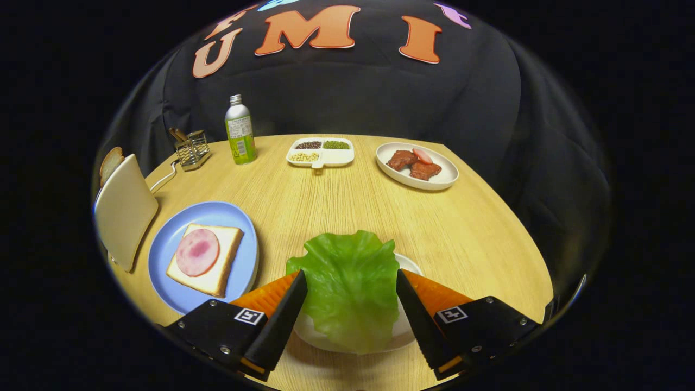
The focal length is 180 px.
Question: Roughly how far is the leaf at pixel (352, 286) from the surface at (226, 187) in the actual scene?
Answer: Approximately 12.9 in

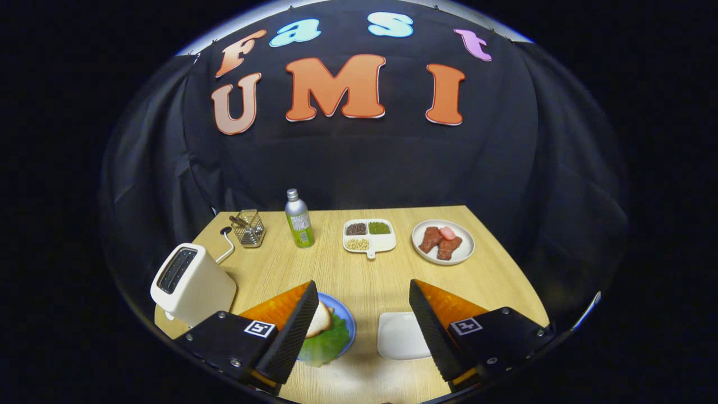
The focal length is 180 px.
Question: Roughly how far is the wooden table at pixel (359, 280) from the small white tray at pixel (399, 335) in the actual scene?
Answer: Approximately 7.5 in

